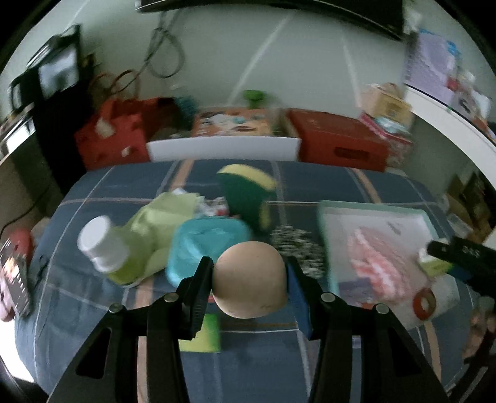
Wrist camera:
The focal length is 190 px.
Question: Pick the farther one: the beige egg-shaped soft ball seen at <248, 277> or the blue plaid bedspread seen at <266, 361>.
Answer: The blue plaid bedspread.

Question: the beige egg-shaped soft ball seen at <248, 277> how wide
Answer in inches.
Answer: 1.6 inches.

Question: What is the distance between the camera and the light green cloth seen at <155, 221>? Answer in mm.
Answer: 286 millimeters.

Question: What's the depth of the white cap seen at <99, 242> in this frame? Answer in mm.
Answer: 159 millimeters.

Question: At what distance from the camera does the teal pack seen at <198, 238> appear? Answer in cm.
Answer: 18.6 centimeters.

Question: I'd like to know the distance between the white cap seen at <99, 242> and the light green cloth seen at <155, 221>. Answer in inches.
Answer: 5.1 inches.

